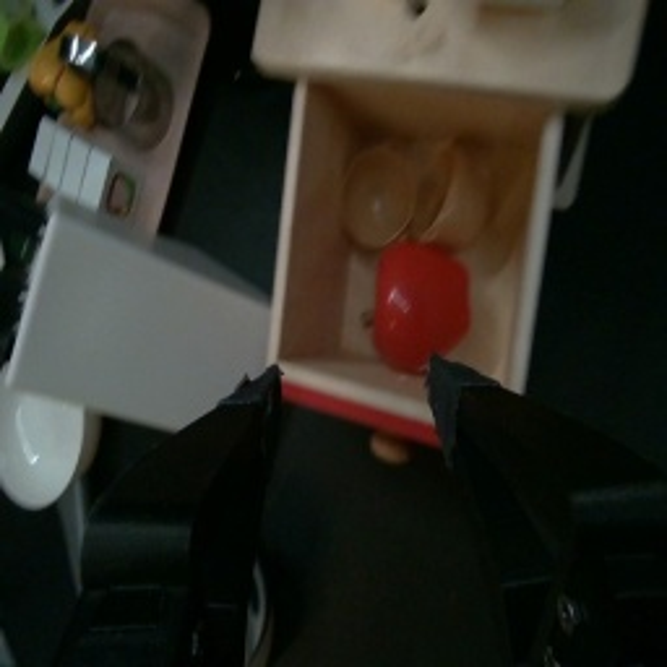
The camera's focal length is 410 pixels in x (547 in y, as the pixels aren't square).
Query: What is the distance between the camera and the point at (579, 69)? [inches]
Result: Around 5.6 in.
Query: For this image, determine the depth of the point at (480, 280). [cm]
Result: 22.2 cm, roughly.
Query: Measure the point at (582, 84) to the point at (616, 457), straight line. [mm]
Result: My estimate is 109 mm.
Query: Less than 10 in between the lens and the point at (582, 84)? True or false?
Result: true
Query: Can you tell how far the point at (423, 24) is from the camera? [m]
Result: Depth: 0.159 m.
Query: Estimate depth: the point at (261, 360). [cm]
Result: About 24.8 cm.
